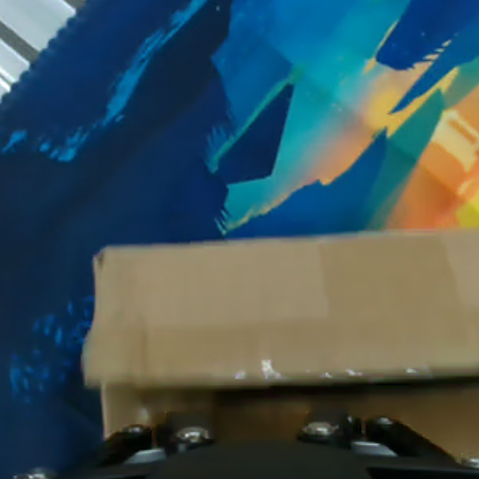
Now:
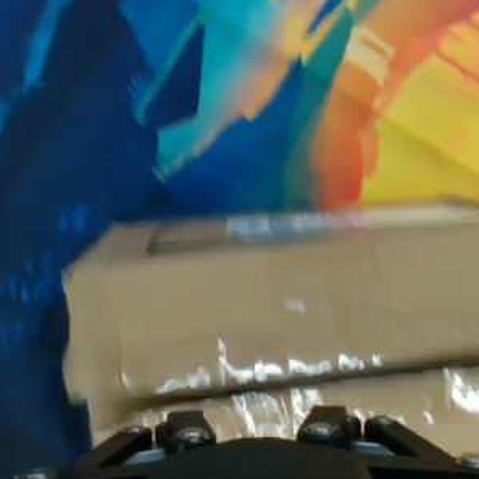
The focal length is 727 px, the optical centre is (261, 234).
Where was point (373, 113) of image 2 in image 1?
[457, 199]
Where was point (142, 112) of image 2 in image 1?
[216, 161]
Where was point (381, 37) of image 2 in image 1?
[472, 124]
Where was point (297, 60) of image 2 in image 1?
[382, 133]
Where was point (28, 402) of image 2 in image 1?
[37, 452]
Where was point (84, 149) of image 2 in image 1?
[151, 189]
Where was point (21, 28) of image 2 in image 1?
[113, 63]
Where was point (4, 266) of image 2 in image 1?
[44, 298]
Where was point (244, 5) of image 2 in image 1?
[336, 73]
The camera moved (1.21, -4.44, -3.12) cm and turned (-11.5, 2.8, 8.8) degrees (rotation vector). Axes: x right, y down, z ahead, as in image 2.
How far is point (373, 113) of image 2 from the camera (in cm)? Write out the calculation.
Match in image 1: (457, 199)
Lens distortion: small
Corrected for the turn = (457, 199) rotated by (11.5, -2.8, -8.8) degrees = (406, 23)
Disparity in y = 23 − 113 = -90 px
Pixels from centre = 23 − 234 = -211 px
Depth = (focal length × move down − pixels from centre × move ahead) / disparity = (727 × (-4.44) − (-211) × (-3.12)) / (-90) = (-3227.88 − 658.32) / (-90) = -3886.2 / (-90) = 43.2 cm
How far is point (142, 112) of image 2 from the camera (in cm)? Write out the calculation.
Match in image 1: (216, 161)
Lens distortion: small
Corrected for the turn = (216, 161) rotated by (11.5, -2.8, -8.8) degrees = (155, 19)
Disparity in y = 19 − 112 = -93 px
Pixels from centre = 19 − 234 = -215 px
Depth = (focal length × move down − pixels from centre × move ahead) / disparity = (727 × (-4.44) − (-215) × (-3.12)) / (-93) = (-3227.88 − 670.8) / (-93) = -3898.68 / (-93) = 41.9 cm
